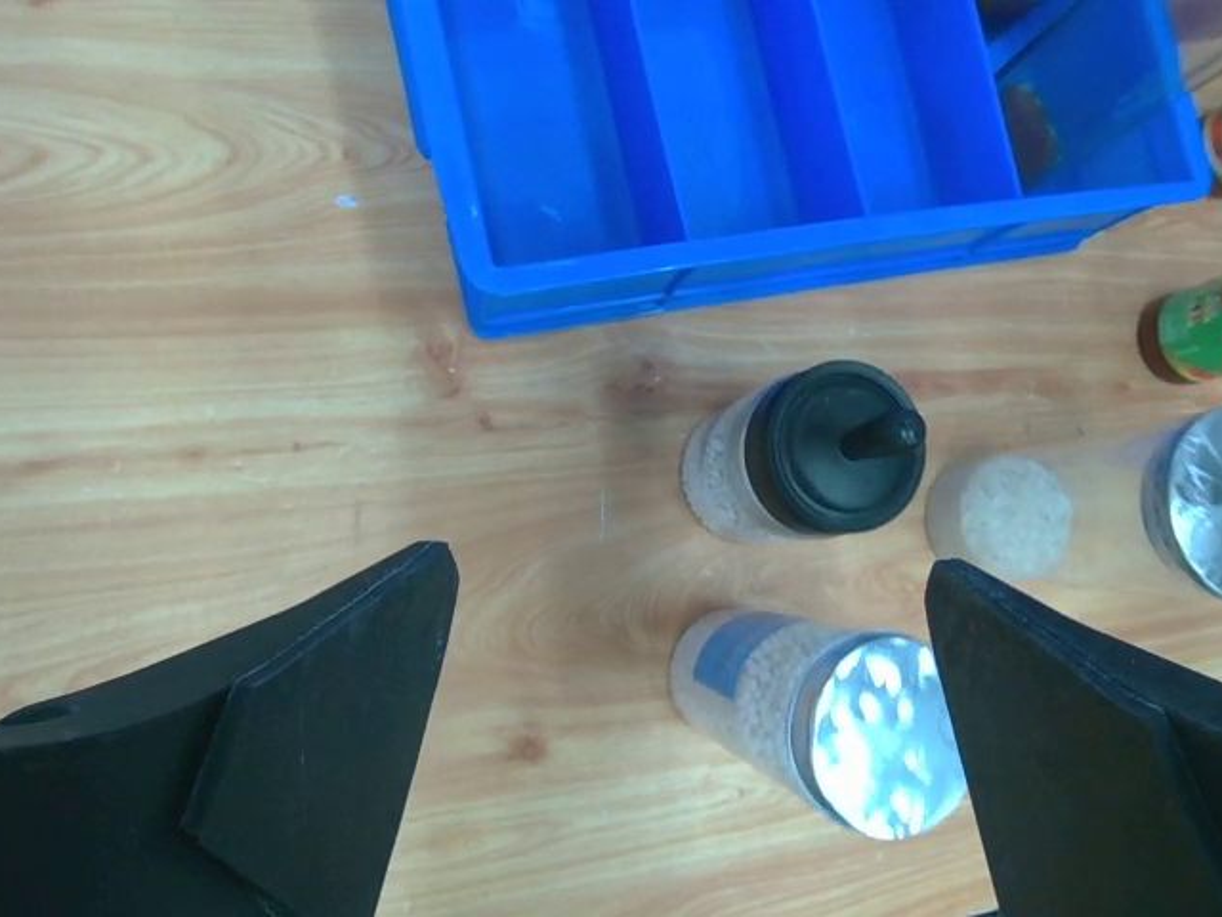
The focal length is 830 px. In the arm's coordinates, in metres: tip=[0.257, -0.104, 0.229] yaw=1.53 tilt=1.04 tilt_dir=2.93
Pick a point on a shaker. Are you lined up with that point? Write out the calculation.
Shaker: pixel (802, 463)
Where the gripper would land, going straight down: (548, 578)
Gap right in the image ≈ 0.071 m
Gap up in the image ≈ 0.039 m
Image right, in the arm's axes = (cos(yaw), sin(yaw)) = (cos(1.53), sin(1.53)) = (0.041, 0.999)
Image up, in the arm's axes = (-sin(yaw), cos(yaw)) = (-0.999, 0.041)
Move = gap right × image right + gap up × image up = 0.071 × (0.041, 0.999) + 0.039 × (-0.999, 0.041) = (-0.036, 0.073) m
Goal = tip + move = (0.257, -0.104) + (-0.036, 0.073) = (0.221, -0.031) m
Length of the move = √((-0.036)² + 0.073²) = 0.081 m
Lined up (within 0.02 m)? 0.081 ≥ 0.02, so no
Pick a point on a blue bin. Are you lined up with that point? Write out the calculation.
Blue bin: pixel (779, 170)
Where the gripper would land, going straight down: (548, 578)
Gap right in the image ≈ 0.106 m
Gap up in the image ≈ 0.202 m
Image right, in the arm's axes = (cos(yaw), sin(yaw)) = (cos(1.53), sin(1.53)) = (0.041, 0.999)
Image up, in the arm's axes = (-sin(yaw), cos(yaw)) = (-0.999, 0.041)
Move = gap right × image right + gap up × image up = 0.106 × (0.041, 0.999) + 0.202 × (-0.999, 0.041) = (-0.197, 0.114) m
Goal = tip + move = (0.257, -0.104) + (-0.197, 0.114) = (0.060, 0.010) m
Length of the move = √((-0.197)² + 0.114²) = 0.228 m
Lined up (within 0.02 m)? 0.228 ≥ 0.02, so no
